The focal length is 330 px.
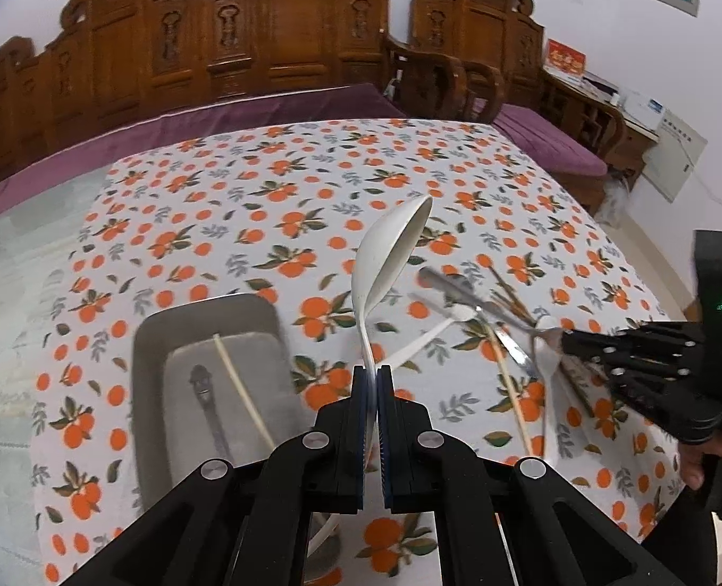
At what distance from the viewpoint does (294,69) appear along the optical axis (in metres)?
0.970

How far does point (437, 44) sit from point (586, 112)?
692mm

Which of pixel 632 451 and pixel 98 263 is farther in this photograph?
pixel 98 263

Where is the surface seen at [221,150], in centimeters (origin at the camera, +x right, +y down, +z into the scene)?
(-24.2, -24.5, 49.0)

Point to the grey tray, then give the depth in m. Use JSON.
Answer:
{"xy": [203, 316], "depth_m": 0.246}

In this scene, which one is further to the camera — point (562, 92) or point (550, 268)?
point (562, 92)

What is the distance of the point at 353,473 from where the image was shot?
0.073 metres

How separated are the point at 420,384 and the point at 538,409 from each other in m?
0.117

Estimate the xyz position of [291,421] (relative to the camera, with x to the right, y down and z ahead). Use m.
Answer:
(-0.055, 0.099, 0.236)

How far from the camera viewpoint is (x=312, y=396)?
25.4cm

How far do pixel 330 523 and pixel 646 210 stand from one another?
6.489 feet

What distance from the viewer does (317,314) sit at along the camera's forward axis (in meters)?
0.303

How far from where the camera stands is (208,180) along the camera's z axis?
0.432 meters

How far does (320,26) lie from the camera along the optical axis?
0.889 m

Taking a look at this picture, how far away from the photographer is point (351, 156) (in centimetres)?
49.4

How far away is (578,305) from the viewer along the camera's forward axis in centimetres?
33.9

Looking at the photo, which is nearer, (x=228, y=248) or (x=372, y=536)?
(x=372, y=536)

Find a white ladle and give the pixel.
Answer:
(392,252)

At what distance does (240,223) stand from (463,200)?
1.009 ft
